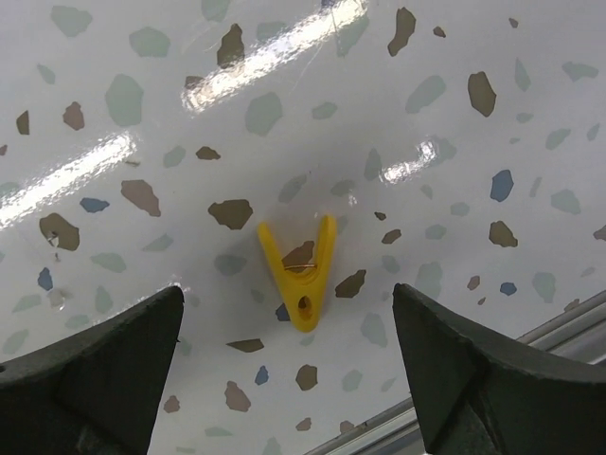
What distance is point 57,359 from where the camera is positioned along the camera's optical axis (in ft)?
0.261

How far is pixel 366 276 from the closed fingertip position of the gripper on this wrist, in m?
0.054

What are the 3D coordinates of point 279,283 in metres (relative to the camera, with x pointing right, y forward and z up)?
(-0.014, 0.174, -0.025)

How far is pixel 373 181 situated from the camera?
17.5 centimetres

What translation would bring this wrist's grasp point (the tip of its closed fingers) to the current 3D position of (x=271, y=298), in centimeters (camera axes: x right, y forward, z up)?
(-1.1, 3.7, -0.9)

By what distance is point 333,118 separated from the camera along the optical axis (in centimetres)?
16.6

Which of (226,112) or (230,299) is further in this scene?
(230,299)

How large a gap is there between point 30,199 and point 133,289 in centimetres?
5.9

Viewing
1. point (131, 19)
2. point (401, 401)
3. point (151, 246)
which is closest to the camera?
point (131, 19)

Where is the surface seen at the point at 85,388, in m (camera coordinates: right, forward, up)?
(-0.050, 0.081, -0.035)

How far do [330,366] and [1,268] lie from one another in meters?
0.165

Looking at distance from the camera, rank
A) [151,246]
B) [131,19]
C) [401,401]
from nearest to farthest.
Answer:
[131,19], [151,246], [401,401]

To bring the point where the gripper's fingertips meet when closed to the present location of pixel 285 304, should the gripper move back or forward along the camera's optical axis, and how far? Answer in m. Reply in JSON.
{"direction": "forward", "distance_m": 0.038}

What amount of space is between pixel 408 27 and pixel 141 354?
0.164 meters

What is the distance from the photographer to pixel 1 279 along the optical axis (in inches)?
6.61

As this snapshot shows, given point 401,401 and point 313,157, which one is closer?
point 313,157

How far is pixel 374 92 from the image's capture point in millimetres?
165

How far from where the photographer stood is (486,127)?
17.5 cm

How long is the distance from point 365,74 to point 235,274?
4.34 inches

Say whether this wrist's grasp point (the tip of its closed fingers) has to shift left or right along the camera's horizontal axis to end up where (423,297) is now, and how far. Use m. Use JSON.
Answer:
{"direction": "right", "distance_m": 0.048}

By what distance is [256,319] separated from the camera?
187 mm

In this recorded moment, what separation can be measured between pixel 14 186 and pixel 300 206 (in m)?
0.125

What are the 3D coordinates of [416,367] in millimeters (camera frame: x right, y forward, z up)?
(35, 120, -45)

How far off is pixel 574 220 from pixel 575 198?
0.012 meters

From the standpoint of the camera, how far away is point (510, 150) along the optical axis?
179 millimetres

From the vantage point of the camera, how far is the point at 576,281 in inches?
7.95

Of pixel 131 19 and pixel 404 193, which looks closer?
pixel 131 19
